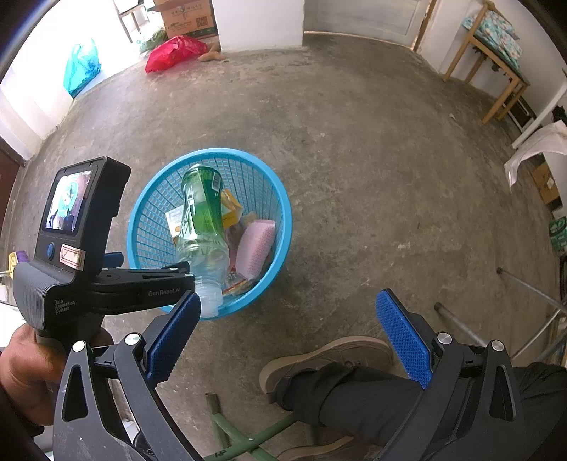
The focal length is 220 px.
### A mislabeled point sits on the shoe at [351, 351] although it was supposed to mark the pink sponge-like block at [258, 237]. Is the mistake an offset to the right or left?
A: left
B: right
B: right

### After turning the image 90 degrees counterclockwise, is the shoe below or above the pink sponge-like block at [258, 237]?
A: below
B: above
B: above

